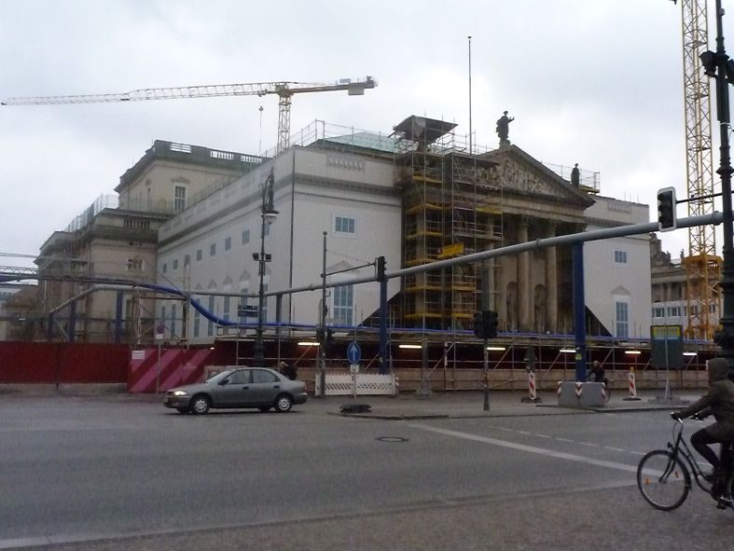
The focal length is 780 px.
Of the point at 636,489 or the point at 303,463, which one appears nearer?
the point at 636,489

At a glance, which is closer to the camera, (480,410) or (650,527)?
(650,527)

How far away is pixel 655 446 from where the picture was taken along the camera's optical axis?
16234mm

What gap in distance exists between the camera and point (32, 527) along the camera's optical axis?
26.6 ft

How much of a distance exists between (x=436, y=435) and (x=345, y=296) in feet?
106

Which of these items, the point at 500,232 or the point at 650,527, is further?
the point at 500,232

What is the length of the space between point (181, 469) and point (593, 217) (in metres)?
53.8

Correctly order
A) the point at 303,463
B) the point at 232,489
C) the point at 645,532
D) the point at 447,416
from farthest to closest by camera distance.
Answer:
1. the point at 447,416
2. the point at 303,463
3. the point at 232,489
4. the point at 645,532

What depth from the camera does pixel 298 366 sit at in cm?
3941

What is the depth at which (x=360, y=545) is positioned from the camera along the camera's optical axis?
7.25 m

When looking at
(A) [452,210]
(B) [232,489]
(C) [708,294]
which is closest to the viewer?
(B) [232,489]

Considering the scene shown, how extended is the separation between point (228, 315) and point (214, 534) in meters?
48.5

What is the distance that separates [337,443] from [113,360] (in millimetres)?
24721

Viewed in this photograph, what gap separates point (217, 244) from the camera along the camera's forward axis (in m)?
59.2

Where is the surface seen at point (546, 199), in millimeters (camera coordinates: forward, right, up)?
(58375, 13398, 5652)

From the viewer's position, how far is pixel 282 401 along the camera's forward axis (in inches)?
967

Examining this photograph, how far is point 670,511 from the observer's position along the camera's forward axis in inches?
349

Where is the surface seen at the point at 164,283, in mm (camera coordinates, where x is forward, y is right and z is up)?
(71938, -18661, -774)

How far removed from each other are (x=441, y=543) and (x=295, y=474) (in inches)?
178

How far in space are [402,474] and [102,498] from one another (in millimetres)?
4386

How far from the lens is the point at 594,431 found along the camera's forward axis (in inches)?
755

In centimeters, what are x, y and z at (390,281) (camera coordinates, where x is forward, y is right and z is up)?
(5166, 154, -37)

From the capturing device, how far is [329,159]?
164 ft
